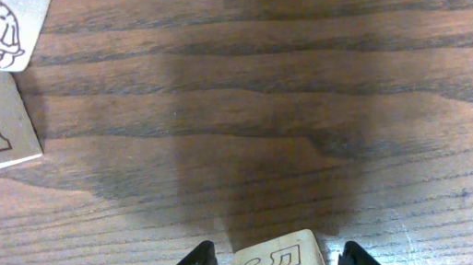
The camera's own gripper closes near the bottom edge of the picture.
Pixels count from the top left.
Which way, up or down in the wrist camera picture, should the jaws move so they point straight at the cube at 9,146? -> up
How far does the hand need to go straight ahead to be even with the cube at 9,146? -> 0.5 inches
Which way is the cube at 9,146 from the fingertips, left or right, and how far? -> left 3.2 inches
